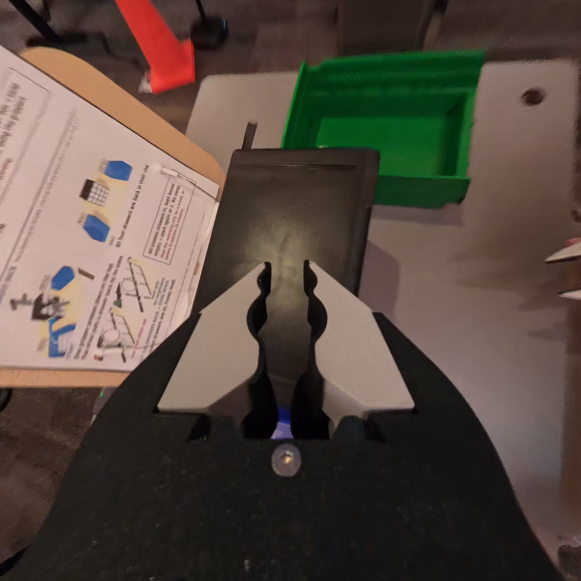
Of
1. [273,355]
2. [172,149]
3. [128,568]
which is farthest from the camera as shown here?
[172,149]

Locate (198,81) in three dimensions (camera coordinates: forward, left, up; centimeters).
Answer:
(149.2, 56.6, 127.9)

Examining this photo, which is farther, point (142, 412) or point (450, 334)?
point (450, 334)

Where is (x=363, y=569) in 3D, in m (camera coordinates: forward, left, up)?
(0.037, -0.011, -0.043)

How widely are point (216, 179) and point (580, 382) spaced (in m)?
0.626

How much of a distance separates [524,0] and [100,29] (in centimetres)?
265.0

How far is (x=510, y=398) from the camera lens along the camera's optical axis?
0.354 meters

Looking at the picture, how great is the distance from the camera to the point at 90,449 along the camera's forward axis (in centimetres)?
5.5

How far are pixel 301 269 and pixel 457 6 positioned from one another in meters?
1.946

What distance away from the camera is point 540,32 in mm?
1124

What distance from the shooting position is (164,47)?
1374 mm

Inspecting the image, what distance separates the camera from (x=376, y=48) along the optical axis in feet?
4.031

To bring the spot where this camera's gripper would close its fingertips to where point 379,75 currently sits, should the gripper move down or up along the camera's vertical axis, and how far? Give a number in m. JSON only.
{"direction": "up", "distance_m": 0.352}

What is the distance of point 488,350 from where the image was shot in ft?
1.220

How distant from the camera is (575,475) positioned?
35.5 centimetres

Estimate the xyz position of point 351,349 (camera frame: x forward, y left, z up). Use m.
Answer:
(0.080, -0.020, -0.019)

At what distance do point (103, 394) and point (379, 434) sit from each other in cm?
57.7

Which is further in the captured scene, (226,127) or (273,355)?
(226,127)

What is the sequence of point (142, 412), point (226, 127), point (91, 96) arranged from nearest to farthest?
point (142, 412) → point (91, 96) → point (226, 127)

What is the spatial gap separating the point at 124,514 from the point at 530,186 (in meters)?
0.600

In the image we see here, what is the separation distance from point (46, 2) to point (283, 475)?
11.941ft

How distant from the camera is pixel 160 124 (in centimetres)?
31.8

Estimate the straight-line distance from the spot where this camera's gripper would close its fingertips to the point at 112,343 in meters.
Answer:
0.264

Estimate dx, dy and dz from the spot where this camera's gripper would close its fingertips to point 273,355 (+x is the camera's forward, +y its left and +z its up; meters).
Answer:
(0.069, 0.016, -0.073)

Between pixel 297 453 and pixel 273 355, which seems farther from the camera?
pixel 273 355

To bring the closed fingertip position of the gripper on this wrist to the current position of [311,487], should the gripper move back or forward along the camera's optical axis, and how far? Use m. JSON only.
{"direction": "back", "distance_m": 0.107}

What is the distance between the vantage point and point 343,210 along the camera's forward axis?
23.5 centimetres
